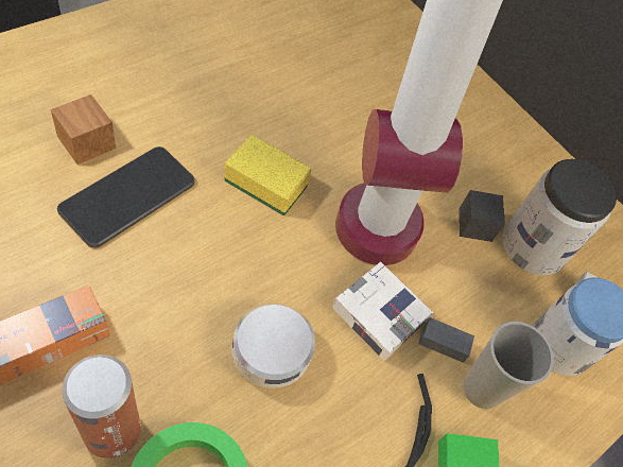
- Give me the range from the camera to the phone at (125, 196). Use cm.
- roughly 79.3 centimetres
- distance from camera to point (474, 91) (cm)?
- roughly 99.0 centimetres
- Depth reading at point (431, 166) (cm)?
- roughly 66.7 centimetres
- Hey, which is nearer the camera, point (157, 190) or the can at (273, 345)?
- the can at (273, 345)
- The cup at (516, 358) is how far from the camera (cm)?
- roughly 70.6 centimetres
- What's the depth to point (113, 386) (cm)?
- roughly 55.0 centimetres
